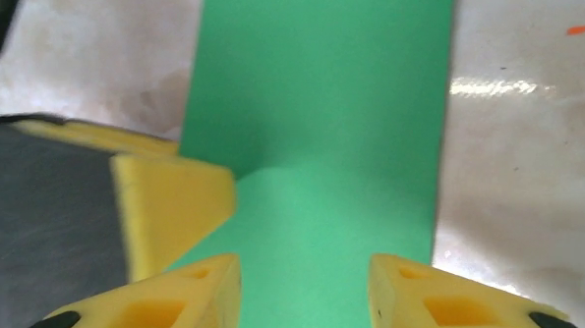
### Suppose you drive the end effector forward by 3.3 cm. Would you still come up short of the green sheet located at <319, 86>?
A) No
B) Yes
B

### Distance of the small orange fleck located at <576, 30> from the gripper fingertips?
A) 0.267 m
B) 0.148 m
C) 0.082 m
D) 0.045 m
C

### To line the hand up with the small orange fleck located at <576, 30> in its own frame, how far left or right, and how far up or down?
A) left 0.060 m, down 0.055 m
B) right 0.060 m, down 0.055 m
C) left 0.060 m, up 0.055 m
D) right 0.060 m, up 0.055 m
D

